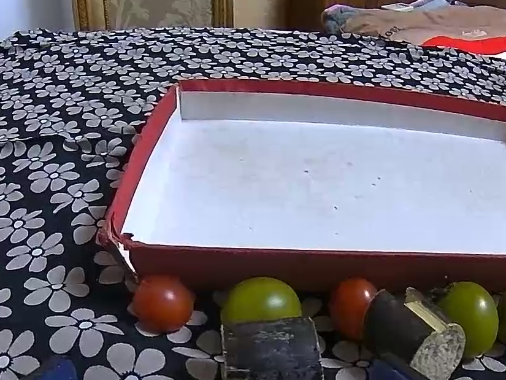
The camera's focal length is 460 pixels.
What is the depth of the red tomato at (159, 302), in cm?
21.5
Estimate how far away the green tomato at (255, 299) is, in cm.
19.6
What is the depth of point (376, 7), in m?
1.23
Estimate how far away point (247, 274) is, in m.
0.21
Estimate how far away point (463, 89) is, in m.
0.47
